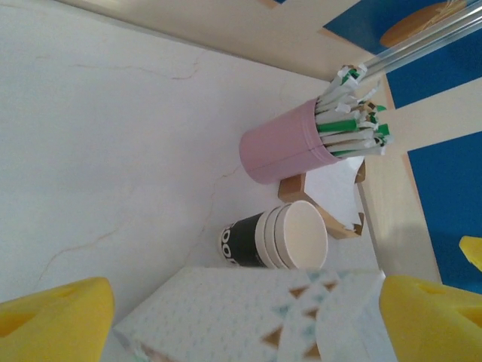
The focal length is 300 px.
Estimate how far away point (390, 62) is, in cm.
73.4
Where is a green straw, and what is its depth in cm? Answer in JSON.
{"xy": [349, 124], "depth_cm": 35.8}
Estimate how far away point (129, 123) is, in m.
0.393
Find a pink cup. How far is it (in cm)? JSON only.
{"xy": [285, 147], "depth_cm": 44.7}
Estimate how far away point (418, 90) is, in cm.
70.8
